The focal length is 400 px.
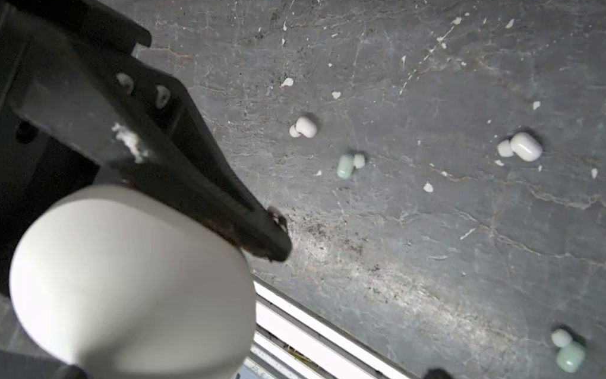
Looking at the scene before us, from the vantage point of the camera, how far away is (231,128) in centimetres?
42.5

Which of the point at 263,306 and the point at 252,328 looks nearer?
the point at 252,328

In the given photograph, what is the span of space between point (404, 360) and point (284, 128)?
229mm

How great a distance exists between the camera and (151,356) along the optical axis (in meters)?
0.101

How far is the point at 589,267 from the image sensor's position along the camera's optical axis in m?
0.326

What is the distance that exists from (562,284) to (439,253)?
8.5cm

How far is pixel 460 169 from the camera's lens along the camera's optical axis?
34.9cm

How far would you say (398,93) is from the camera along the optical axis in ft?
1.177

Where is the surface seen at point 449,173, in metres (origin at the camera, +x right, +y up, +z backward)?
(0.120, 0.014, -0.352)

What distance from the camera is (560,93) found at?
318mm

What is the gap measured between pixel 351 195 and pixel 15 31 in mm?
320

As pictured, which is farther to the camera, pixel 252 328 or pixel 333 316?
pixel 333 316

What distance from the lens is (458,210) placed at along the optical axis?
1.157 ft

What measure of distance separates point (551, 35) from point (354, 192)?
188 mm

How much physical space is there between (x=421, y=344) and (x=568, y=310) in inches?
4.44

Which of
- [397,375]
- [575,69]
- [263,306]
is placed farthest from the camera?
[263,306]

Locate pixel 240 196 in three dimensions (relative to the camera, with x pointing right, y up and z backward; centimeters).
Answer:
(-2.0, -0.2, -12.2)

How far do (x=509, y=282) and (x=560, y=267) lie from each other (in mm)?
36

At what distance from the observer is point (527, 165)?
1.088ft

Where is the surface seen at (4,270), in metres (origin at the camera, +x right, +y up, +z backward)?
(-0.085, -0.022, -0.106)

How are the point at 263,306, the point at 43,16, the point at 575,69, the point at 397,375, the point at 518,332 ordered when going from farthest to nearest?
the point at 263,306
the point at 397,375
the point at 518,332
the point at 575,69
the point at 43,16

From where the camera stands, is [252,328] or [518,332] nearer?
[252,328]

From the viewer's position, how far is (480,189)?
345 millimetres
